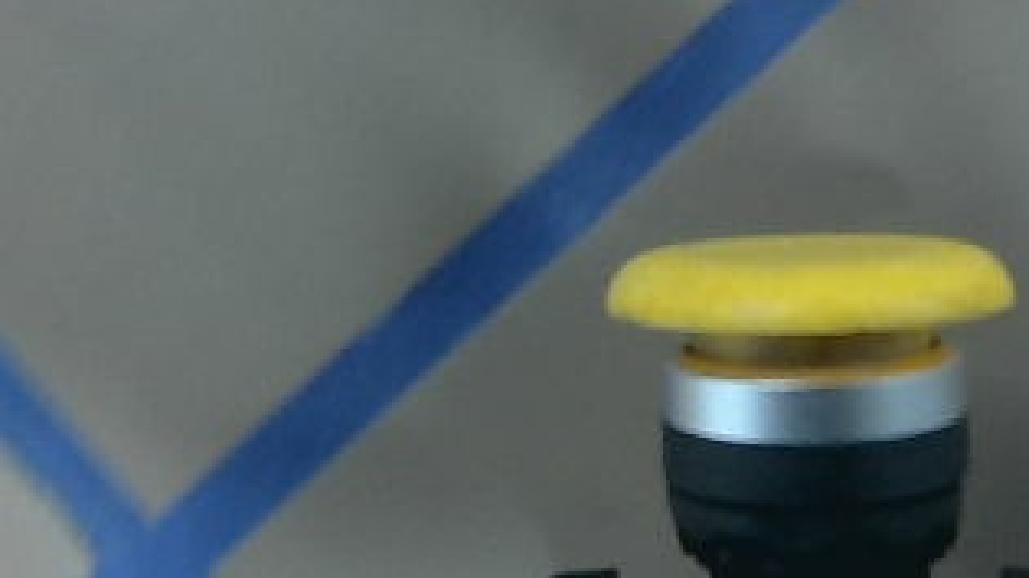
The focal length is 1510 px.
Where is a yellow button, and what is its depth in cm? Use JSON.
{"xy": [769, 285], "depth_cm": 14.8}
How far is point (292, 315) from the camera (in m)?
0.205
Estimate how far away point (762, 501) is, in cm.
14.5
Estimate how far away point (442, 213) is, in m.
0.206
